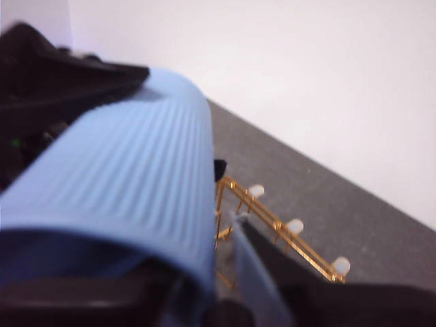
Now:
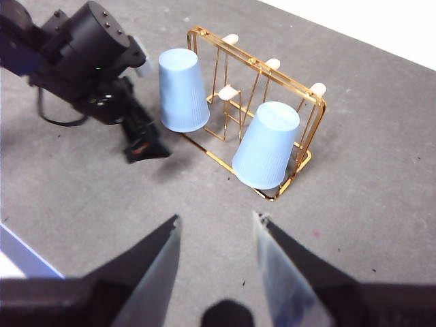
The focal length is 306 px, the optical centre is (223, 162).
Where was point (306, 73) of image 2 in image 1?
[323, 223]
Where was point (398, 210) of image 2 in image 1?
out of view
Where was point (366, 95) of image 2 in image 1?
[383, 258]
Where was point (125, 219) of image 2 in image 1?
out of view
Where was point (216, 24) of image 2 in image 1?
[238, 157]
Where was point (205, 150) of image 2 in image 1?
hidden
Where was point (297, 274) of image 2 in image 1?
on the gripper
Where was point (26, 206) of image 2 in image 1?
out of view
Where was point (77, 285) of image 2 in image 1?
on the gripper
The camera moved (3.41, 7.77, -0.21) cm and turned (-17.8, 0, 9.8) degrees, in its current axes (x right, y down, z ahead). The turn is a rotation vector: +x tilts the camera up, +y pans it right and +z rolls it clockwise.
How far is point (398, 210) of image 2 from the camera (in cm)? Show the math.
In image 1: out of view, so can't triangulate
Depth by eye ~ 49.1 cm
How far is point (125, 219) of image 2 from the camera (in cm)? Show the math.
In image 1: out of view, so can't triangulate
Depth by eye ~ 45.0 cm
